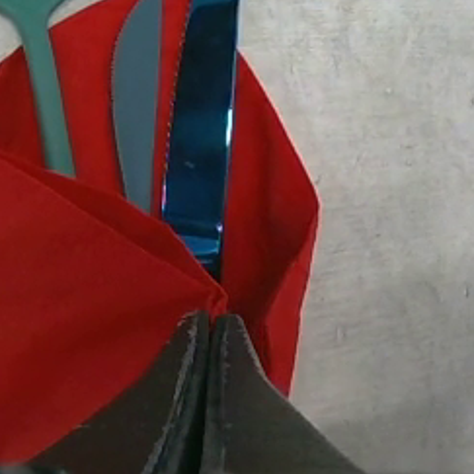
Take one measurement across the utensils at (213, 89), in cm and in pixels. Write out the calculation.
Real size ≈ 1.7 cm
Endpoints: (177, 86), (235, 91)
Apparent size = √((235 − 177)² + (91 − 86)²) = 58 px
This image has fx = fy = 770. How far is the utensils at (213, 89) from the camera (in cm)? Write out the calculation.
Depth = focal length × real size ÷ apparent size = 770 × 1.7 ÷ 58 = 22.6 cm
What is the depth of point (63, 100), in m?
0.214
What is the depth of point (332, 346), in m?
0.253
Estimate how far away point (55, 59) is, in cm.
21.3
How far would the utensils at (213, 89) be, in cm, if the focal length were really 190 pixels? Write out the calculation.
Depth = focal length × real size ÷ apparent size = 190 × 1.7 ÷ 58 = 5.6 cm
